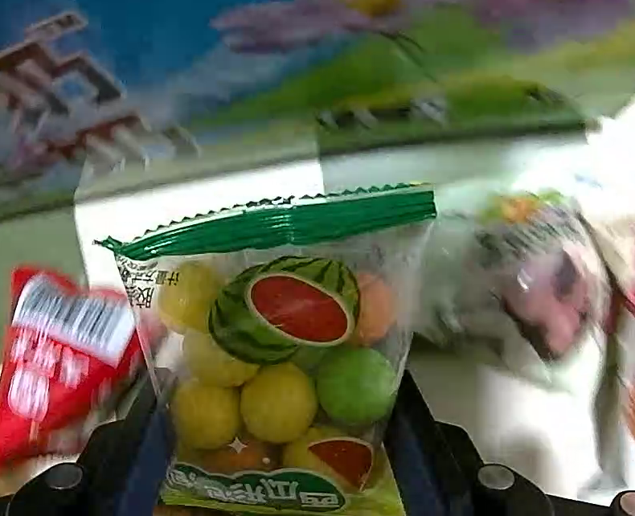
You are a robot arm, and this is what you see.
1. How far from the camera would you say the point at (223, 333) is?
8.7 centimeters
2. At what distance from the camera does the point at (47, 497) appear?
6.3 centimeters
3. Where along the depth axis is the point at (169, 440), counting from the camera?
9.6 centimeters
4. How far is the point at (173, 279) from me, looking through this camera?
8.6 centimeters
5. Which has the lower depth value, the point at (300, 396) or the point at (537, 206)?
The point at (300, 396)
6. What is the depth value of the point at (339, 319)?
8.7 centimeters
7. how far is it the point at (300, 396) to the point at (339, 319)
1.7 centimeters
